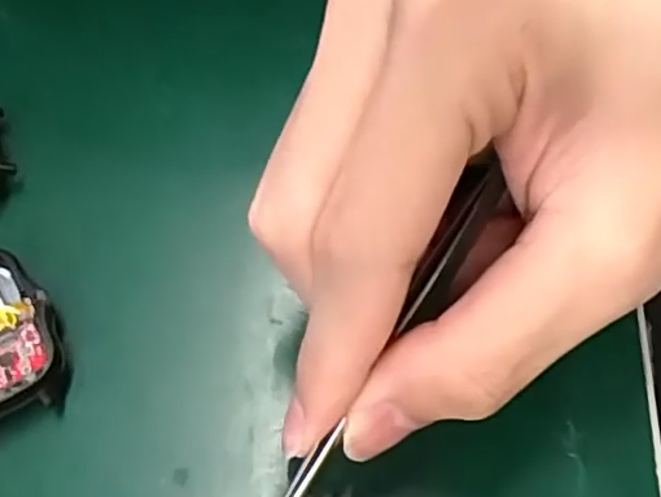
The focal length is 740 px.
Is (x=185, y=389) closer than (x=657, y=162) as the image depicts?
No

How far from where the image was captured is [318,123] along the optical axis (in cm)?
14.5

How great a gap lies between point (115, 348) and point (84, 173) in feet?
0.213

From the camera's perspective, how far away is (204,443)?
0.579 feet

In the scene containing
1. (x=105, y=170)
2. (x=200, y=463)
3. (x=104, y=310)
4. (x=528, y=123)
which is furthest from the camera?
(x=105, y=170)

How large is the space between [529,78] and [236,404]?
4.02 inches

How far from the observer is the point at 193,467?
6.82 inches

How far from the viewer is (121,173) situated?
0.752 feet

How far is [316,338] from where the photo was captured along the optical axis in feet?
0.488

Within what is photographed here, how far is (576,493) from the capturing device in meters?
0.169

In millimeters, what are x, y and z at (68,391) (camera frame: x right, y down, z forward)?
(-65, 35, 183)

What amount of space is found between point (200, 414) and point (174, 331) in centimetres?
2.5

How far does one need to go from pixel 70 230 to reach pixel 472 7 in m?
0.135

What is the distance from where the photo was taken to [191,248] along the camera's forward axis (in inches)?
8.39

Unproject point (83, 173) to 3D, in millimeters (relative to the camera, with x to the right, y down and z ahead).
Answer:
(-76, -23, 228)

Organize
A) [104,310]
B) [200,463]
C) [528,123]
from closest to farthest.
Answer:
[528,123]
[200,463]
[104,310]

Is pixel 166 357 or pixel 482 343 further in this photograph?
pixel 166 357

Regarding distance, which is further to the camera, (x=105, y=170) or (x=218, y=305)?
(x=105, y=170)

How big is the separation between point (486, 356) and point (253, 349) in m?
0.069

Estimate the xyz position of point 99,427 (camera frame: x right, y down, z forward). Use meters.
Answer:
(-0.056, 0.043, 0.178)

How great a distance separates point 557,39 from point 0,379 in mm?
144

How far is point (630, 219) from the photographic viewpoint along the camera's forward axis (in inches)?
5.47

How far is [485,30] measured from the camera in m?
0.127
